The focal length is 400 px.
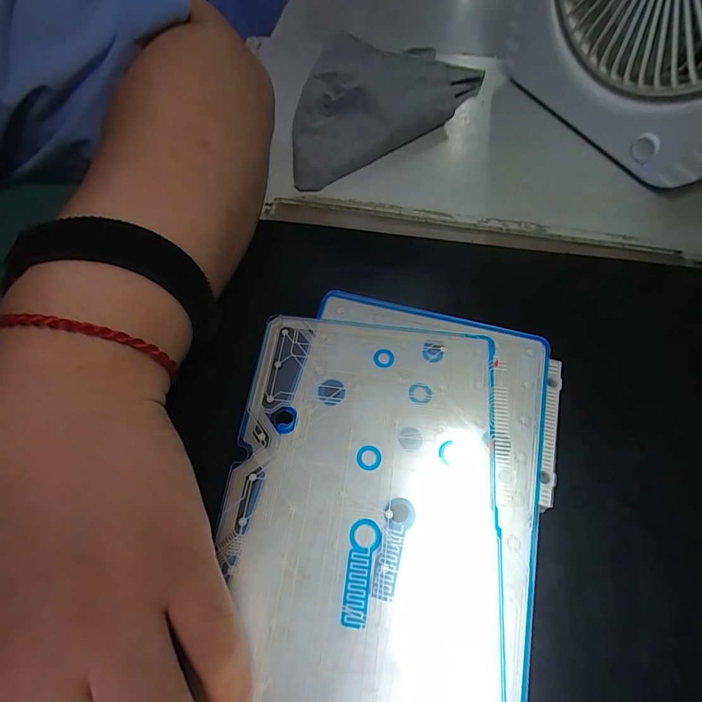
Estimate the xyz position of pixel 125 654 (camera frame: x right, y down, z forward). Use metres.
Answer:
(-0.058, 0.079, 0.105)

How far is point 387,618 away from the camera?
0.144m

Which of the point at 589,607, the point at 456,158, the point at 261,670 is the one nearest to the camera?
the point at 261,670

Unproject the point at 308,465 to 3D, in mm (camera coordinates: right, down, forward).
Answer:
(-18, 48, 168)

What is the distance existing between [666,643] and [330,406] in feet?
0.567

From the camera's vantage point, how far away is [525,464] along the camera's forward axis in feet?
0.546

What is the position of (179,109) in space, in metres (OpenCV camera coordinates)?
(-0.081, -0.114, 0.190)

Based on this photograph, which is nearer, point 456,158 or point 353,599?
point 353,599

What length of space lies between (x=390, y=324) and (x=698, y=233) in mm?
234

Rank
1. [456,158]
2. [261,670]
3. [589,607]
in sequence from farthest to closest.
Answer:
1. [456,158]
2. [589,607]
3. [261,670]

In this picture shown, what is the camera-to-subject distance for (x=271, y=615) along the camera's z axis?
0.478ft

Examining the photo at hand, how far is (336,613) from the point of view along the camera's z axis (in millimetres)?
146

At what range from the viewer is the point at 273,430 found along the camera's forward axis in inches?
6.86

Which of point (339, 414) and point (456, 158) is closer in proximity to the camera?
point (339, 414)

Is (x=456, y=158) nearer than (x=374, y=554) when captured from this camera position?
No

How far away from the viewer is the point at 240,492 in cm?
16.4

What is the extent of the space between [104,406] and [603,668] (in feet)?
0.727

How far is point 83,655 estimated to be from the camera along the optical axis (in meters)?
0.102

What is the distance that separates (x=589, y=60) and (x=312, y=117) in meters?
0.206

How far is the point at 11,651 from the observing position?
99 millimetres

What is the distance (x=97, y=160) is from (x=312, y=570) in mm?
190

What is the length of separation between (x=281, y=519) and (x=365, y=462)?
0.131 feet

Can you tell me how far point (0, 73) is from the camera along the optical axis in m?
0.172
